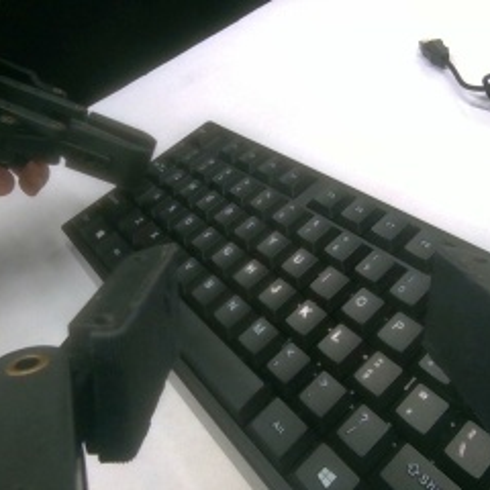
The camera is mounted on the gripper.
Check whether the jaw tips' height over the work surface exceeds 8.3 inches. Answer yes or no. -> No.
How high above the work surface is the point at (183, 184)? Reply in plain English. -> It's 0.8 inches up.
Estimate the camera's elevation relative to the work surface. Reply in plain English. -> It's 6.9 inches up.
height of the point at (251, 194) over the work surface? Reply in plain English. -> Its height is 0.8 inches.
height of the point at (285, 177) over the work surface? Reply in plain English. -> Its height is 0.9 inches.
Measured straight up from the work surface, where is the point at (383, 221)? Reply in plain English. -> It's 0.9 inches up.
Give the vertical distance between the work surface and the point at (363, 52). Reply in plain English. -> It's 0.0 inches up.
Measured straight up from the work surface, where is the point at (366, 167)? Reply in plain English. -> It's 0.0 inches up.
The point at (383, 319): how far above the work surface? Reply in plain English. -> It's 0.7 inches up.
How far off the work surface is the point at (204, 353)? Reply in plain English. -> Its height is 0.7 inches.
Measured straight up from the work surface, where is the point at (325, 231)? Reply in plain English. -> It's 0.9 inches up.
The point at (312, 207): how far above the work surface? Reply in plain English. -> Its height is 0.7 inches.
